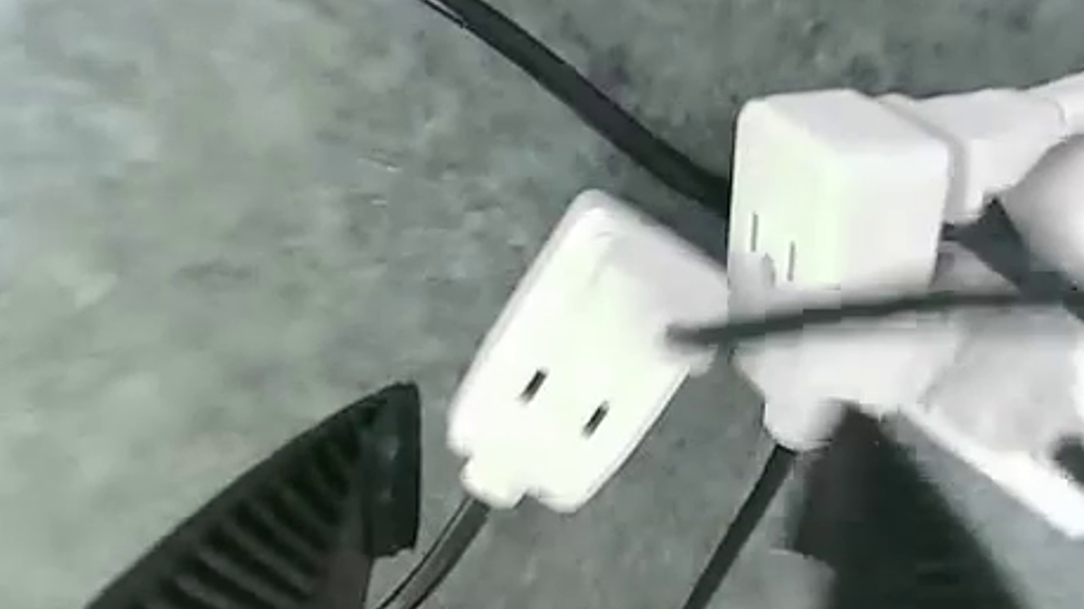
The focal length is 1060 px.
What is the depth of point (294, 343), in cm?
19.4
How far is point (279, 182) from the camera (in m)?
0.184
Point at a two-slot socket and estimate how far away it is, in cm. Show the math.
Position in the image: (570, 359)
Edge pixels: (489, 507), (671, 234)
Apparent size = √((671 - 489)² + (507 - 234)²) = 328 px
True size ≈ 5.8 cm
Distance from the camera = focal length · true size / apparent size = 1060 · 5.8 / 328 = 18.7 cm
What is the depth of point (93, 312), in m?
0.191
